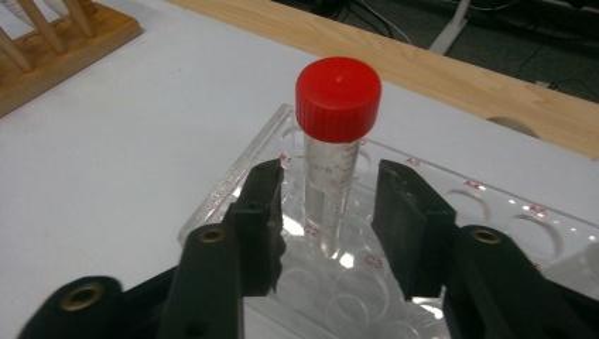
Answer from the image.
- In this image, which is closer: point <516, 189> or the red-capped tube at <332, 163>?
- It's the red-capped tube at <332, 163>.
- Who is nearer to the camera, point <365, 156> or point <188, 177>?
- Pretty sure it's point <365, 156>.
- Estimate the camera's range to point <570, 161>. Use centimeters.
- It's 21.6 centimeters away.
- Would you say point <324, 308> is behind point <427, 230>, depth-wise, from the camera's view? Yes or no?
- Yes.
